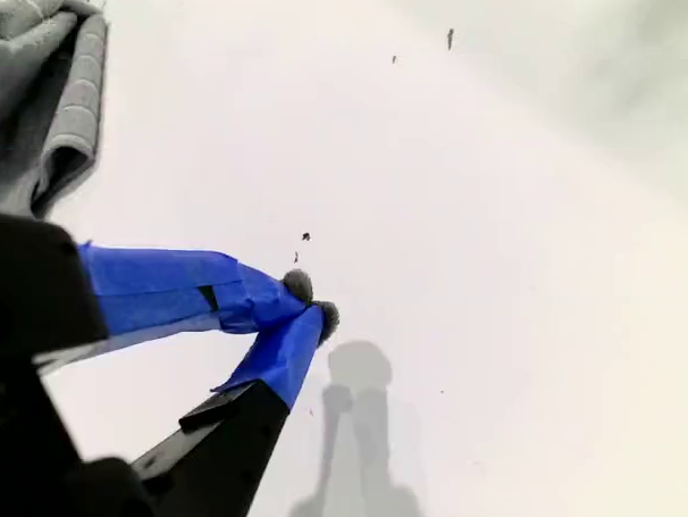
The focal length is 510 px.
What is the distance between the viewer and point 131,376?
0.21m

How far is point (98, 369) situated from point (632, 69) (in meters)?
0.23

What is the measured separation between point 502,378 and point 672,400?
4.0 cm

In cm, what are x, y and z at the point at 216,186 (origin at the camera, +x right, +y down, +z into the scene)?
(-5.7, -3.2, 23.2)

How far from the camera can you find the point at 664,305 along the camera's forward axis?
127 mm

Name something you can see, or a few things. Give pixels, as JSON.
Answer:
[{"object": "towel", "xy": [55, 100]}]

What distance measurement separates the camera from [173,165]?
257 millimetres

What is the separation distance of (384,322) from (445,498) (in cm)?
5.3

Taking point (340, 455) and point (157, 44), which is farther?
point (157, 44)

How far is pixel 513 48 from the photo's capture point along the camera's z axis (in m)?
0.18

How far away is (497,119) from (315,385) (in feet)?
0.35

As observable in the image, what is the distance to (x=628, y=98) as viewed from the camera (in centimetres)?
14.9

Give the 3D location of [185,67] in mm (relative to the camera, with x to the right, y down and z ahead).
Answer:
(-89, -107, 291)

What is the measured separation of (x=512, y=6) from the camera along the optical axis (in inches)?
7.16

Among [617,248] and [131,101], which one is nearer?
[617,248]

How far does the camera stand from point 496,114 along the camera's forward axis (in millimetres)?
171

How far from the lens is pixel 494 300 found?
15.0 centimetres

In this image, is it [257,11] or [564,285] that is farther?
[257,11]
